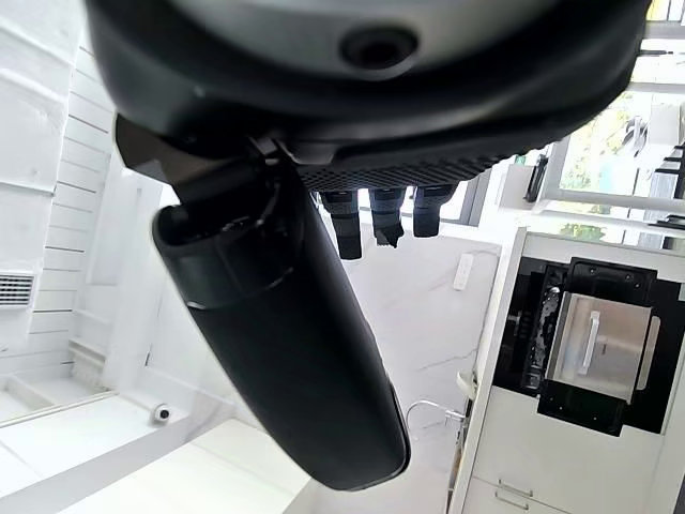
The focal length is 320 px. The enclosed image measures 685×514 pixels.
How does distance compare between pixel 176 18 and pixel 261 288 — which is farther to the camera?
pixel 261 288

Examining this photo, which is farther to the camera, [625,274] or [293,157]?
[625,274]

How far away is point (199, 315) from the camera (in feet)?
0.21

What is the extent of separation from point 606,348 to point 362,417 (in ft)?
4.04

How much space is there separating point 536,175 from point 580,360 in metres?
0.78

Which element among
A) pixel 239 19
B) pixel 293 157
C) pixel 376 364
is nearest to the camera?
pixel 239 19

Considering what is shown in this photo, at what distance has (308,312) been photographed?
0.07 meters

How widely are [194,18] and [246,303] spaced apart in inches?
1.71

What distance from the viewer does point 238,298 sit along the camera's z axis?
6.1 cm

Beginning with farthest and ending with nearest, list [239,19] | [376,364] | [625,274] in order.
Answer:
[625,274] → [376,364] → [239,19]

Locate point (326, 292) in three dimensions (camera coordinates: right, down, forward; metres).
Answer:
(-0.003, 0.005, 0.068)

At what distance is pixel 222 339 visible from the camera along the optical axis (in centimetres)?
6.6

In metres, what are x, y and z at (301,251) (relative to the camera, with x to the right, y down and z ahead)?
(-0.008, -0.003, 0.063)

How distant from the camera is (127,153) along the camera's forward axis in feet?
0.18

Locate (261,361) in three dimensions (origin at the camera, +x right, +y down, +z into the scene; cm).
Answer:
(-1.7, 2.0, 6.8)

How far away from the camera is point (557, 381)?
1029 mm

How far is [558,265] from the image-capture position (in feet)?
4.35

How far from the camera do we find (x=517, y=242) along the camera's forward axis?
1360 millimetres

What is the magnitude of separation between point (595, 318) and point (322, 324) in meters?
1.24

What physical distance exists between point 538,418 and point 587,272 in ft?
2.11

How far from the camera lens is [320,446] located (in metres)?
0.08

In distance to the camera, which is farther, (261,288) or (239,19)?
(261,288)
